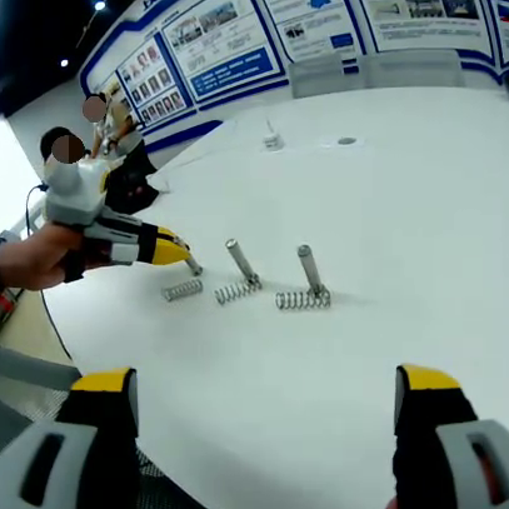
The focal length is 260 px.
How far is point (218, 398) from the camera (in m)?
0.198
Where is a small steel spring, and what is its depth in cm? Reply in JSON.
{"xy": [230, 293], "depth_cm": 28.8}
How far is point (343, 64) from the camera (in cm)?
167.7
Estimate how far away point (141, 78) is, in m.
2.649
